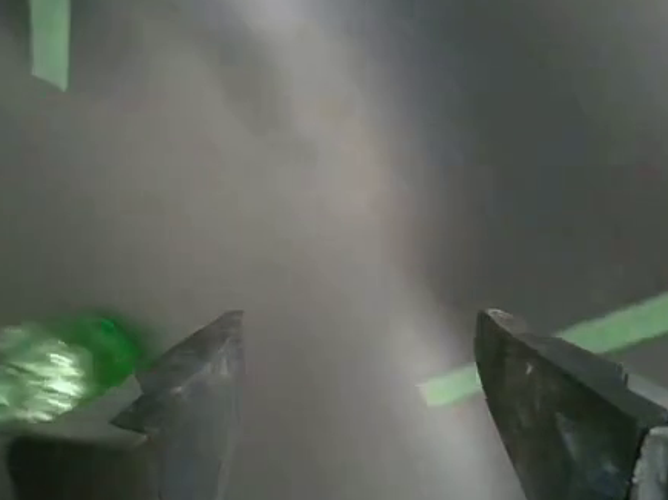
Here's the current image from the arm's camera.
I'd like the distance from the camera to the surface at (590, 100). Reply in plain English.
27.3 centimetres.
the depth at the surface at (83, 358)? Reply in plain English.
The depth is 30.7 centimetres.
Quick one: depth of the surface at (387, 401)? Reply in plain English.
Looks like 29.3 centimetres.
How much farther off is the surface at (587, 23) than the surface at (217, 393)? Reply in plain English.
About 19.4 centimetres.
